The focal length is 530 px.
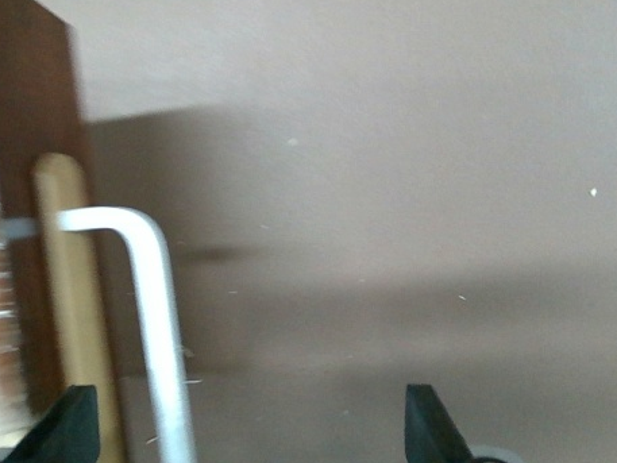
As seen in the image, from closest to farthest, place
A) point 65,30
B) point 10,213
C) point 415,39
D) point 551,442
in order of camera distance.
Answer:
point 10,213, point 65,30, point 415,39, point 551,442

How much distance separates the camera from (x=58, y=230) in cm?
19.3

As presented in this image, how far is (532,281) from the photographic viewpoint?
335 millimetres

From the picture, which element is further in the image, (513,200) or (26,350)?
(513,200)

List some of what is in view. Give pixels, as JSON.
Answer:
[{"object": "white bar handle", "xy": [155, 323]}]

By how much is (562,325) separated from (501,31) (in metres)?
0.187

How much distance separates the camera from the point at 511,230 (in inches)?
13.07

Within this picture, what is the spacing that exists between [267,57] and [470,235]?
6.67 inches

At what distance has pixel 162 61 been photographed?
32.5 cm

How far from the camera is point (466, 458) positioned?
118 mm

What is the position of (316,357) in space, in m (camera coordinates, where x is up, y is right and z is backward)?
(-0.080, 0.005, -0.341)

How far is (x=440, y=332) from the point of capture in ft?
1.111

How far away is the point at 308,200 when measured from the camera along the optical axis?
0.332 metres

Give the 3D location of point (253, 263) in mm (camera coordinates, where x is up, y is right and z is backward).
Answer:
(-20, -36, -336)

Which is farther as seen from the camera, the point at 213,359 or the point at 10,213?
the point at 213,359

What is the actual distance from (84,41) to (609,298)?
370 millimetres

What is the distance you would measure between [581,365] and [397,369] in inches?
4.52

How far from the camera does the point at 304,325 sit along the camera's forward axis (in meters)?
0.339
